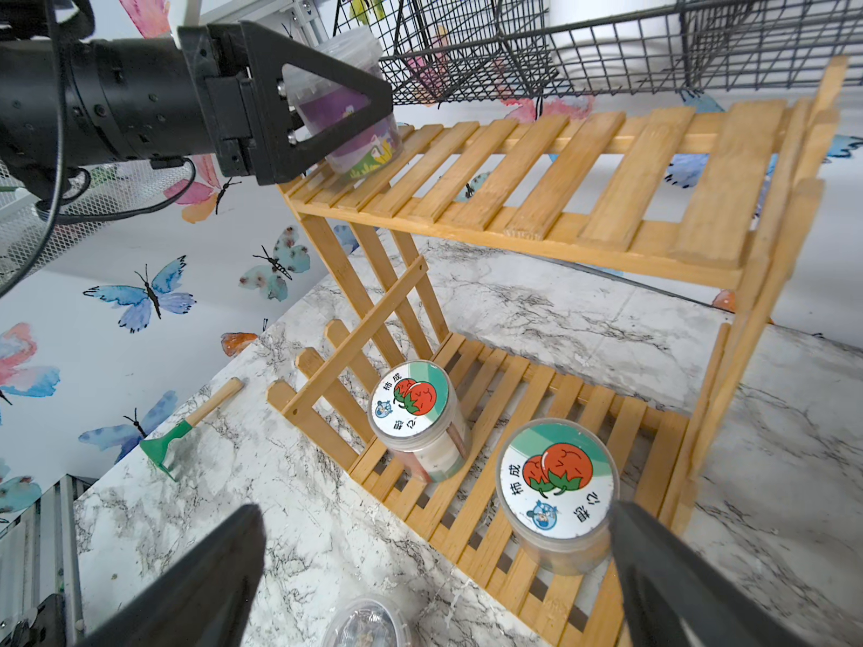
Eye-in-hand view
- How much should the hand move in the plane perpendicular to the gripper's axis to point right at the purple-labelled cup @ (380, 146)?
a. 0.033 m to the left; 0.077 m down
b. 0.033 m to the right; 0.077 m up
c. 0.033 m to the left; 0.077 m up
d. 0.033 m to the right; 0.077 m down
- c. 0.033 m to the left; 0.077 m up
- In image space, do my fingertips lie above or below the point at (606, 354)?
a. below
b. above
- a. below
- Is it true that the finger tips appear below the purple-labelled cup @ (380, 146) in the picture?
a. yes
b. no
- a. yes
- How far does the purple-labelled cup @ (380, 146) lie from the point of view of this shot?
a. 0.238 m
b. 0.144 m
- a. 0.238 m
